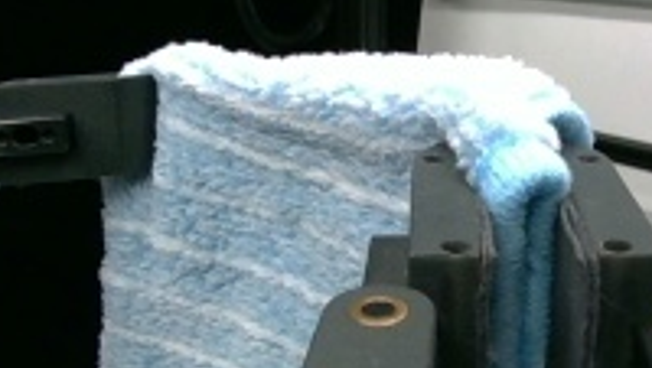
Q1. Can you see whether the towel near 295,203 or the spot at 490,161 is farther from the camera?
A1. towel near 295,203

Q2. Between the spot at 167,131 and the spot at 549,187, which is at greater depth?
A2. spot at 167,131

Q3. Work out how far the towel near 295,203 is from the spot at 167,346. Report lengths in millimetres.
A3. 55

Q4. I need to know if the spot at 128,291 is closer than 330 millimeters to the camera. (yes/no)
A4. yes

Q5. What's the camera's distance to the spot at 167,346, in millimetres?
A5. 184

Q6. How far away does the spot at 490,53 sit from the point where this was shot, in millimetres?
A6. 1593

Q7. Please compute the straight-line distance between the spot at 370,86 and the spot at 167,131. Report lengths in millimetres.
A7. 63

Q8. What's the as-the-crow-flies distance from the spot at 128,291 to the spot at 490,161, in millimetres?
A8. 121

